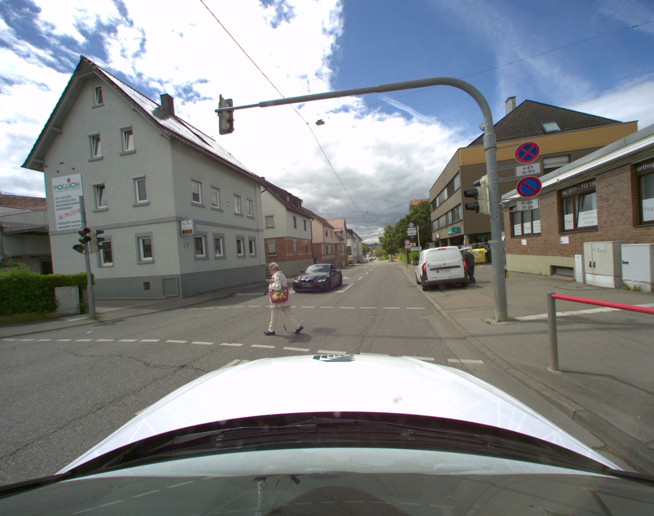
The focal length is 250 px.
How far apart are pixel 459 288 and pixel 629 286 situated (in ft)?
15.0

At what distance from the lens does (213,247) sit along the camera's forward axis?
15.9m

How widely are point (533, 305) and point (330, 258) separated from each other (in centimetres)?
4022

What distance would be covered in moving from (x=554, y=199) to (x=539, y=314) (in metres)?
8.25

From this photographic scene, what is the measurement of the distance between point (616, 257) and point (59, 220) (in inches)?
1016

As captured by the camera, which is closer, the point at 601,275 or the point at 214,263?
the point at 601,275

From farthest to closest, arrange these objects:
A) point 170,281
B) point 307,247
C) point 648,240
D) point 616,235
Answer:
point 307,247 → point 170,281 → point 616,235 → point 648,240

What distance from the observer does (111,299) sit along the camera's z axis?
14355 millimetres

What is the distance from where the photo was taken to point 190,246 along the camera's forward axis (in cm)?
1405

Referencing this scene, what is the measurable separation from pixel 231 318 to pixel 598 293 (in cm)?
1025

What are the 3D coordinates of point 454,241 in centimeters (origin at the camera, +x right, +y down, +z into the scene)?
(1818, -233, 3577)

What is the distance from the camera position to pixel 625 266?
7.12 metres

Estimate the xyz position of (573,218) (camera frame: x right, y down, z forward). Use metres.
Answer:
(9.75, -1.56, 9.84)

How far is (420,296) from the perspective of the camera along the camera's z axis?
32.3 ft

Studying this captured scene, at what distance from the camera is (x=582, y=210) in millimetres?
10952

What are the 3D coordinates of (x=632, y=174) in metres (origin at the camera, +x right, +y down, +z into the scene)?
(8.94, -2.41, 7.27)

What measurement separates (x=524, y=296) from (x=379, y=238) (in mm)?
69981

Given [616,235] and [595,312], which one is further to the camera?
[616,235]

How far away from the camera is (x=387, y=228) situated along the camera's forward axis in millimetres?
75041

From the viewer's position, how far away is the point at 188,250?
13.9 meters

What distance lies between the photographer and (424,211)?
43.4 metres

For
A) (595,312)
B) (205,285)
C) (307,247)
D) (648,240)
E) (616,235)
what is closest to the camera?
(595,312)

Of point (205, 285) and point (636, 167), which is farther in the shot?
point (205, 285)
